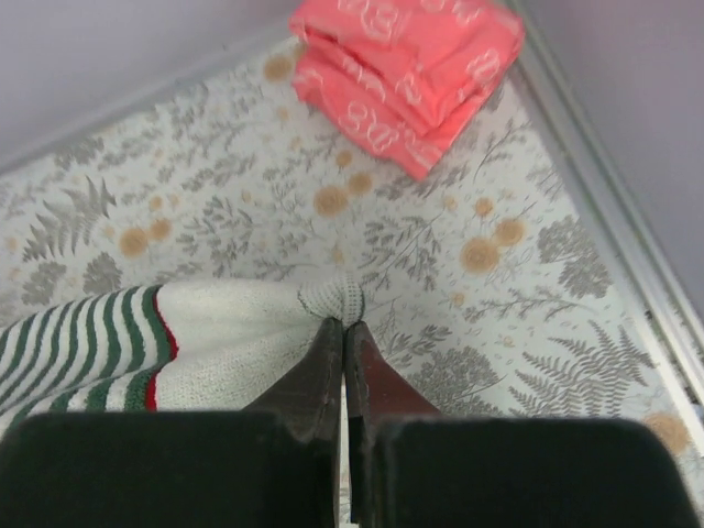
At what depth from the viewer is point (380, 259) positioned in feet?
1.76

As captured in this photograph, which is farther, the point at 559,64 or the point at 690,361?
the point at 559,64

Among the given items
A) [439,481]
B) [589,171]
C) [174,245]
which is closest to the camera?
[439,481]

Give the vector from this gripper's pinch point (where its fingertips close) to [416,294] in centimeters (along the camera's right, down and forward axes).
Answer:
(7.2, 1.4, 36.9)

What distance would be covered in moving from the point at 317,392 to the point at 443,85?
480 millimetres

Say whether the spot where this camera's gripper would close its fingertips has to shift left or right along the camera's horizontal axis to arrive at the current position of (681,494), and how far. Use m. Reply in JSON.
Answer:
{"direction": "right", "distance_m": 0.024}

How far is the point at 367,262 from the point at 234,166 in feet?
0.71

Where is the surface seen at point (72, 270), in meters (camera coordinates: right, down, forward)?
(-0.367, 0.008, 0.619)

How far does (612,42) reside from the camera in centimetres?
45.1

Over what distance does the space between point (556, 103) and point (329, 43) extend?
26.2 cm

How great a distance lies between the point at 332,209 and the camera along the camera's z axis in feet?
1.84

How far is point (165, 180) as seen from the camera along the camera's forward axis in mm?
619

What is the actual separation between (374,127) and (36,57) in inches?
16.14

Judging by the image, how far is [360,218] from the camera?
0.55 m

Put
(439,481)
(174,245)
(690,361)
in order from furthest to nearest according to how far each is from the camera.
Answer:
(174,245) > (690,361) > (439,481)

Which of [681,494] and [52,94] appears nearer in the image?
[681,494]

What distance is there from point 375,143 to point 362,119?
3.0 centimetres

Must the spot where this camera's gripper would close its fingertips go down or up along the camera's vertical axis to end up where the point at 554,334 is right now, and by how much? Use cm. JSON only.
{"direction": "down", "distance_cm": 5.2}

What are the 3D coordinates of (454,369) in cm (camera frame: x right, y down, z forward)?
(10.6, 10.9, 49.3)

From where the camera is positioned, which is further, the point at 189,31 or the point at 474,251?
the point at 189,31

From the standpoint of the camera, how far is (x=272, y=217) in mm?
576

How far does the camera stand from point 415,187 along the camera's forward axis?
0.55 metres

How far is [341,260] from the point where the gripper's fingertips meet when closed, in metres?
0.40

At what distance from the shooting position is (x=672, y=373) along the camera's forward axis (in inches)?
17.88

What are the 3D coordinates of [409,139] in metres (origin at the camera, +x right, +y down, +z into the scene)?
(0.062, -0.135, 0.517)

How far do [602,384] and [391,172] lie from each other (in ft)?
1.03

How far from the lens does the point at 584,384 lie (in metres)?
0.47
